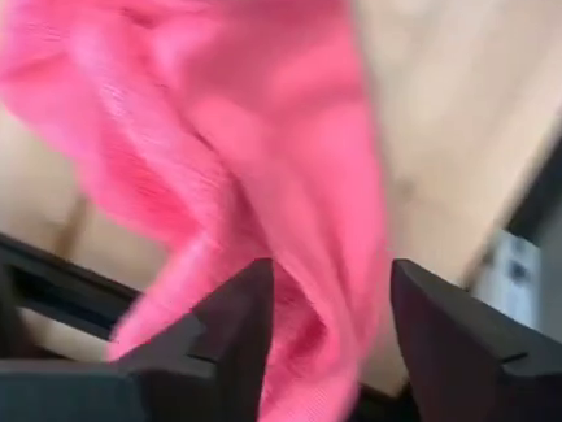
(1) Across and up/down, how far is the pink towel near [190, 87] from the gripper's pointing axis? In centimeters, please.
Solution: left: 5.5 cm; up: 4.3 cm
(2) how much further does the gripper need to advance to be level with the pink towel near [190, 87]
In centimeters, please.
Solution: 8.1 cm
